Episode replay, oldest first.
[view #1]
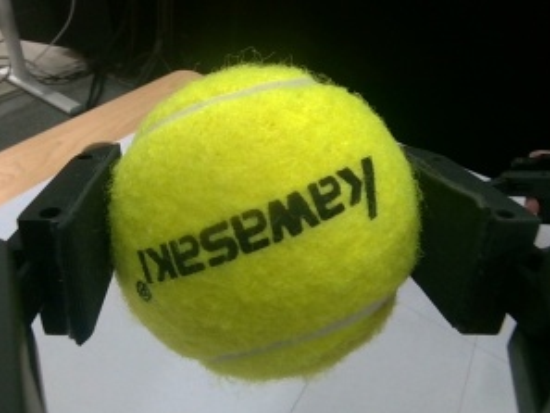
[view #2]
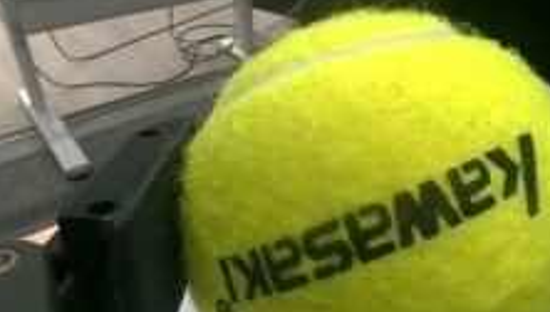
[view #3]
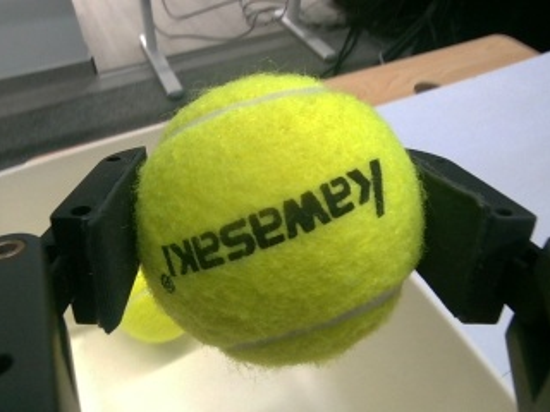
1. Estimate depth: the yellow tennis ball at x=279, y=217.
Looks like 5.7 cm.
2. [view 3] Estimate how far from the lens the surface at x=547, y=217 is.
Estimated at 39.2 cm.
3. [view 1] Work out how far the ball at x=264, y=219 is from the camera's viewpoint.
Around 5.7 cm.
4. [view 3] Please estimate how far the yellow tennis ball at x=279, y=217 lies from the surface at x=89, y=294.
Roughly 4.2 cm.
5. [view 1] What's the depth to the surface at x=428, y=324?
The surface at x=428, y=324 sits about 33.3 cm away.
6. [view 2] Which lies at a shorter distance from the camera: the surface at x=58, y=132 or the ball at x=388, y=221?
The ball at x=388, y=221 is nearer.
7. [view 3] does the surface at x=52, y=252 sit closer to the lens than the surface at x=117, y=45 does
yep
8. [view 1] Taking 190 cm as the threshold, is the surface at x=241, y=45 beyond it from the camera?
nope
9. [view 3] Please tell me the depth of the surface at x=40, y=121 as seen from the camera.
Maybe 136.6 cm.
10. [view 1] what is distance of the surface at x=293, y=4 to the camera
That's 120.4 cm.
